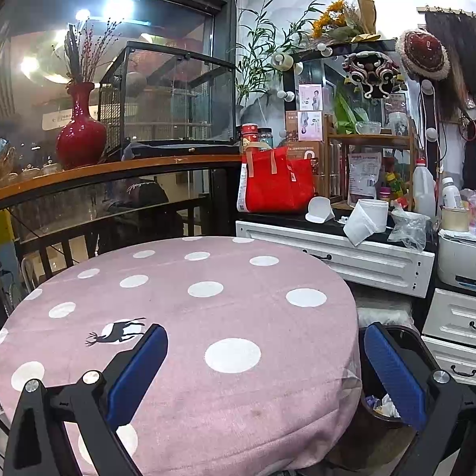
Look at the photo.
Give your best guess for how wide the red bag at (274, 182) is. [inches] approximately 12.1 in
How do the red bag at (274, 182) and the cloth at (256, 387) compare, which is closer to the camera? the cloth
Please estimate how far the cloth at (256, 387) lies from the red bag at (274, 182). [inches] approximately 32.1 in
